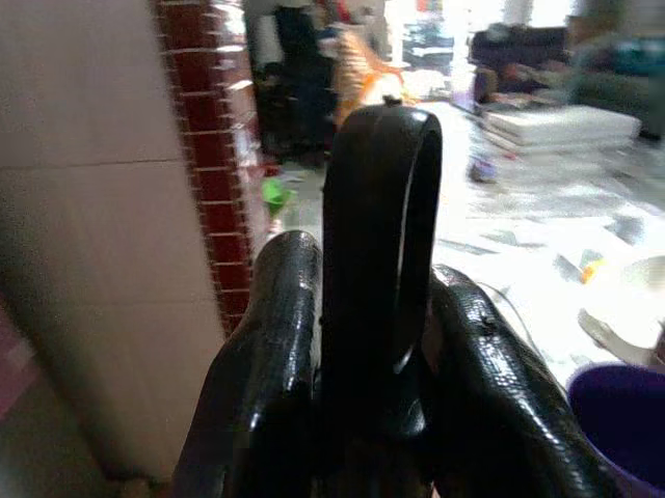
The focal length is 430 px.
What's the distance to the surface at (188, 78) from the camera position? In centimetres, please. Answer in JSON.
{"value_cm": 51.7}

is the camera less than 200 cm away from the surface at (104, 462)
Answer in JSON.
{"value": true}

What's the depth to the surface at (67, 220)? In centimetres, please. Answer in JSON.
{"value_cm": 62.0}

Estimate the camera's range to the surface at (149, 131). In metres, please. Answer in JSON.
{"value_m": 0.550}

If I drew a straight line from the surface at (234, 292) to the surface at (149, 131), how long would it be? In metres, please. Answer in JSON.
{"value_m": 0.260}

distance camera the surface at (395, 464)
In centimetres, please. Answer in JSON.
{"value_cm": 6.3}

